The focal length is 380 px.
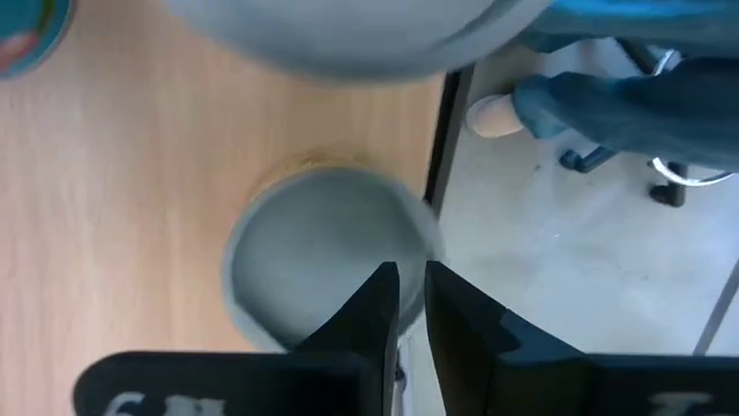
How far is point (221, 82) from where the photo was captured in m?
0.118

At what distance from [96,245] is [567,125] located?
2.838ft

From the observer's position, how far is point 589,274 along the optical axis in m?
1.317

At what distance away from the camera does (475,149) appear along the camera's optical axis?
1.067 metres

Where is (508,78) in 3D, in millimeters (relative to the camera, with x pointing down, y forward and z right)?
(-359, 999, 365)

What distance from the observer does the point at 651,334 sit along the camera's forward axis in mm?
1488

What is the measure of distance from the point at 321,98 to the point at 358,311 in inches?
3.13

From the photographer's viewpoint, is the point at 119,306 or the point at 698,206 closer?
the point at 119,306

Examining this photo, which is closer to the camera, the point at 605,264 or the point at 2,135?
the point at 2,135

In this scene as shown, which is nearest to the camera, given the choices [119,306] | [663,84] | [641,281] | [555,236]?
[119,306]

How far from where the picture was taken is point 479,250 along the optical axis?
3.868 feet

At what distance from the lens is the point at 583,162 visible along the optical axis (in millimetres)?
1106

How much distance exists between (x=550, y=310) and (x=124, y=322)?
1433mm

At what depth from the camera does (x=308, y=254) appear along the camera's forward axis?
136mm

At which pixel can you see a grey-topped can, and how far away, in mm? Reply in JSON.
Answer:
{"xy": [329, 247], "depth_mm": 136}

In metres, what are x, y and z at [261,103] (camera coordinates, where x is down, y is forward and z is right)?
(-0.035, 0.122, -0.036)

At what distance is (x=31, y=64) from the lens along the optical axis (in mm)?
102

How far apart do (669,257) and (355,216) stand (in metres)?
1.654
